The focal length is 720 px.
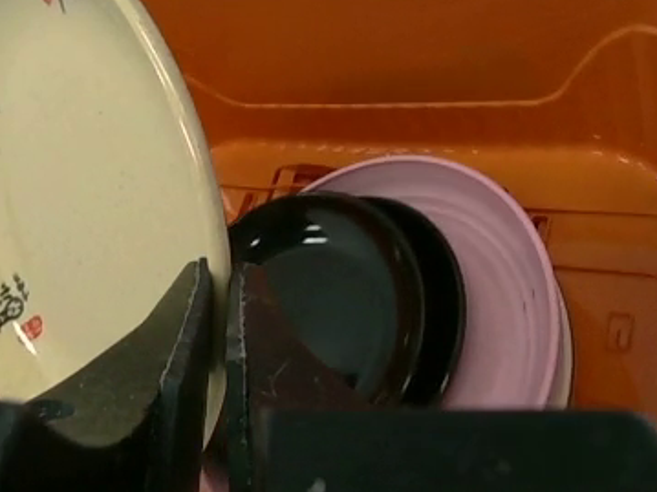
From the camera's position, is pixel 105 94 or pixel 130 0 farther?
pixel 105 94

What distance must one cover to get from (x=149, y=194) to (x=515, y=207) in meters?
0.190

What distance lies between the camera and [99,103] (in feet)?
0.580

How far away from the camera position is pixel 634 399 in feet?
1.100

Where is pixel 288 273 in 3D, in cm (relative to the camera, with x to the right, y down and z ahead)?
(-2.1, 1.4, 36.6)

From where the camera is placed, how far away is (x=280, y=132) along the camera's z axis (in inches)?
19.07

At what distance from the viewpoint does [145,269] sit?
178 millimetres

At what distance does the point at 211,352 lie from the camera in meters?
0.102

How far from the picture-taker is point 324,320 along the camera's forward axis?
13.54 inches

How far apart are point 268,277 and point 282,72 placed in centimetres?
13.3

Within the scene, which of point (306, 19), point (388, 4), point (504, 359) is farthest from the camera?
point (306, 19)

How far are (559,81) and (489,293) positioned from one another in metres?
0.116

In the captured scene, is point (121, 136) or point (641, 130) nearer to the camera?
point (121, 136)

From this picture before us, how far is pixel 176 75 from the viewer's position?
13.5 centimetres

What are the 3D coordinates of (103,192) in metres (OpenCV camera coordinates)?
(-0.060, -0.014, 0.185)

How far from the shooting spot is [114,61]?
0.549 feet

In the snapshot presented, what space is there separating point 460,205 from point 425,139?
105mm
